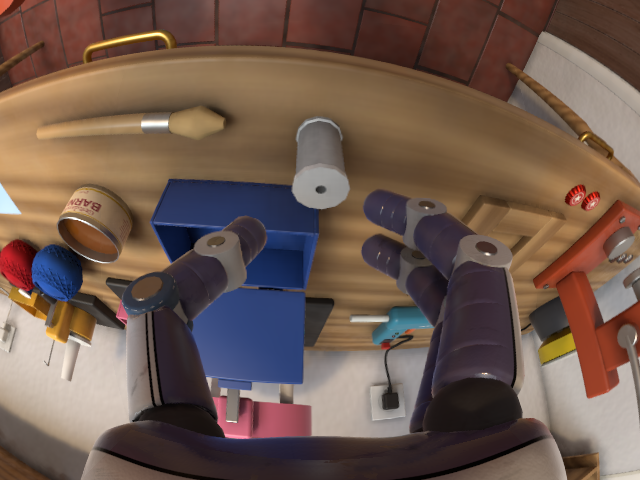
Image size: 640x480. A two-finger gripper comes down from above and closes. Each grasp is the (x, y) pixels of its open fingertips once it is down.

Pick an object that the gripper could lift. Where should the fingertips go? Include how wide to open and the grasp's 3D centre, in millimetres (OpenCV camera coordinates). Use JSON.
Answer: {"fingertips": [[69, 181], [142, 229]], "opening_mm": 88, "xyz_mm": [-195, -31, 202]}

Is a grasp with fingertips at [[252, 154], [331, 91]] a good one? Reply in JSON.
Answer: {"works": false, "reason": "slips"}

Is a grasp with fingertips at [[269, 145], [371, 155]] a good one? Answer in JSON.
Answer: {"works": true}

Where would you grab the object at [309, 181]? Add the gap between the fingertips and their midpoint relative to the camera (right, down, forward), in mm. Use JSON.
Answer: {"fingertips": [[278, 156], [362, 153]], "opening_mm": 50, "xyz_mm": [0, -51, 160]}

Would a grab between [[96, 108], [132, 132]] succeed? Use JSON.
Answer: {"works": false, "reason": "slips"}

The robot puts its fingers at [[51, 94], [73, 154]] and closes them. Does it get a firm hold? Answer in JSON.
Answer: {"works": false, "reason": "off_balance"}

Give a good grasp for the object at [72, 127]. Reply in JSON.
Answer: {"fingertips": [[108, 98], [120, 139]]}

